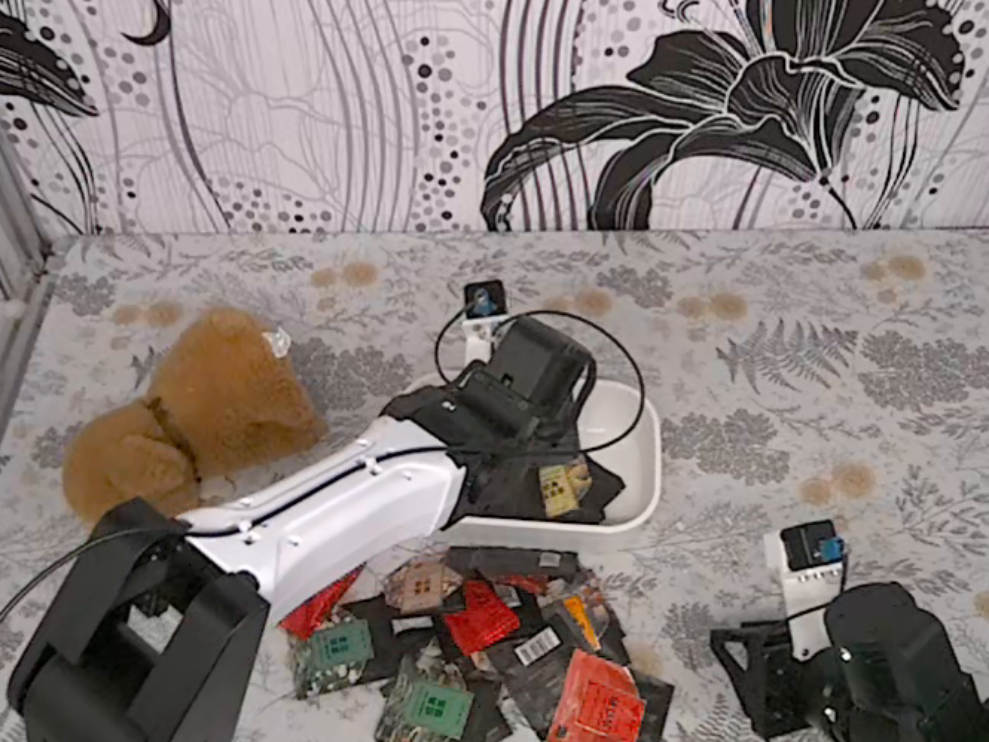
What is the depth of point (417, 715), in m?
0.883
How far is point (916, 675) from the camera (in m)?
0.638
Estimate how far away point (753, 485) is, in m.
1.036
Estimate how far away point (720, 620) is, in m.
0.942
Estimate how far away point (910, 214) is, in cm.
125.3
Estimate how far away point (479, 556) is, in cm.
96.1
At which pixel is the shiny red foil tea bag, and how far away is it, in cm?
(317, 608), 93.1 cm
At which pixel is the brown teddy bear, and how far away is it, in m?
(228, 394), 0.969 m
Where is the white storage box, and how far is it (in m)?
(619, 423), 1.077 m
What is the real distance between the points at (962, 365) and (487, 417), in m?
0.639
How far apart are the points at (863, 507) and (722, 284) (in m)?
0.300
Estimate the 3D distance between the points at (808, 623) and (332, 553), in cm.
39.5
